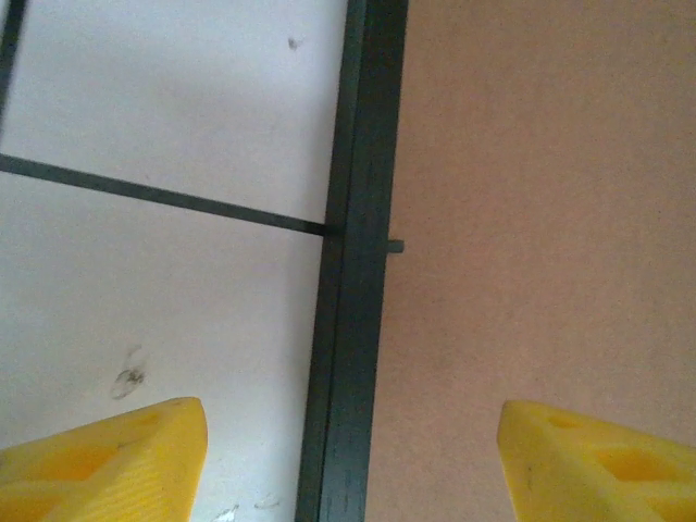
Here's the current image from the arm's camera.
[INFO] farther one between pixel column 491, row 297 and pixel column 361, row 98: Pixel column 491, row 297.
[INFO] pixel column 313, row 26 camera range: 13.7 cm.
[INFO] Euclidean the moulding located at column 353, row 327–pixel column 260, row 423: 3.8 cm.
[INFO] lens-to-pixel column 628, row 434 distance: 7.4 cm.
[INFO] the moulding located at column 353, row 327 camera distance: 12.8 cm.
